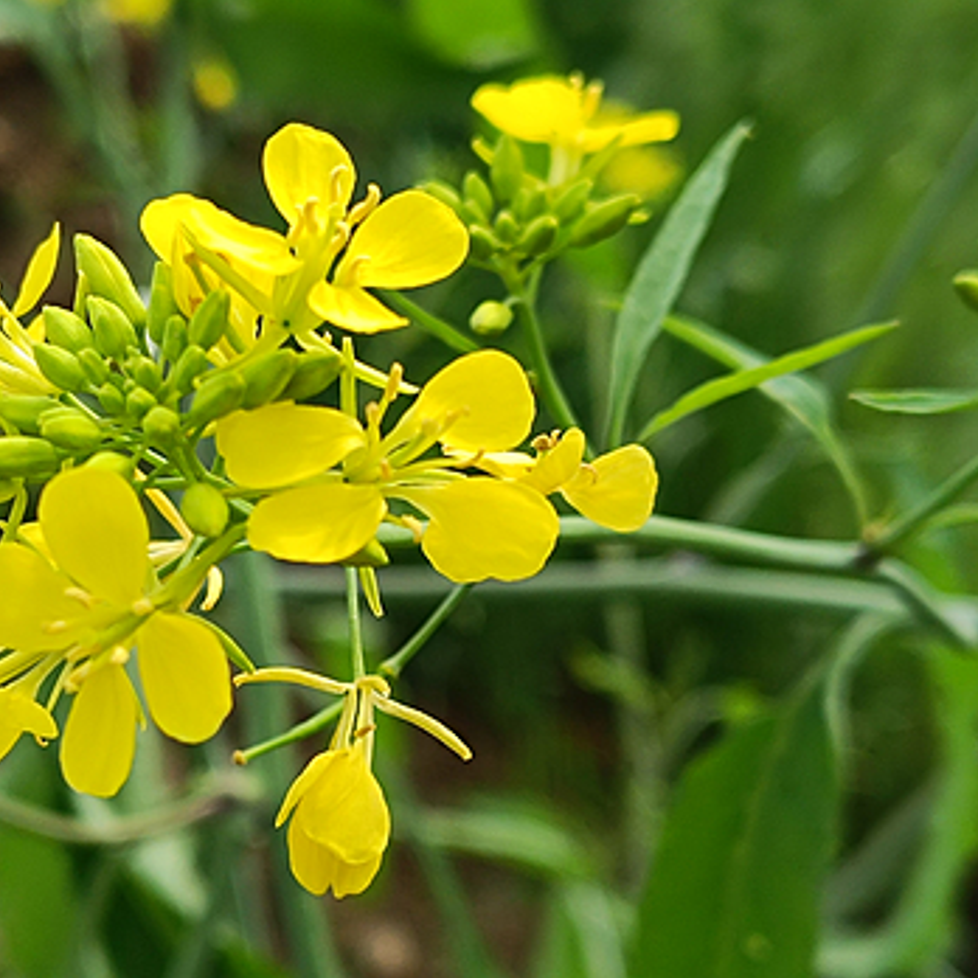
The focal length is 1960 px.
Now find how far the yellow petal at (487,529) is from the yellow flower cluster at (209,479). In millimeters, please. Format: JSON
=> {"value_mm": 17}
